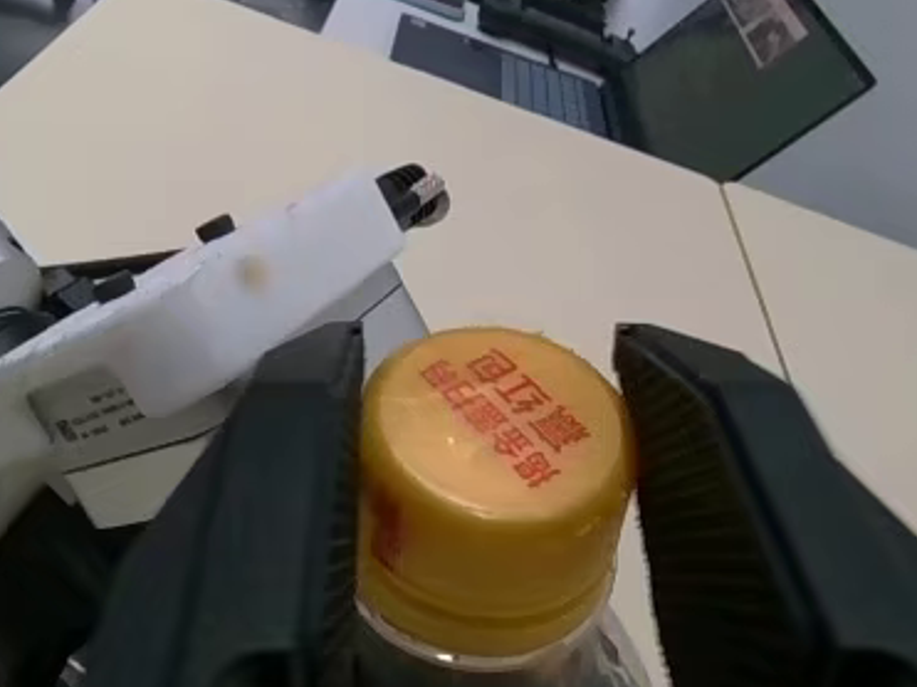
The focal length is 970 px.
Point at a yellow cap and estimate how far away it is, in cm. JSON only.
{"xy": [498, 465], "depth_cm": 8.6}
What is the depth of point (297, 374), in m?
0.082
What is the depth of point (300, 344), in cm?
9.0
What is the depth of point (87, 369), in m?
0.113
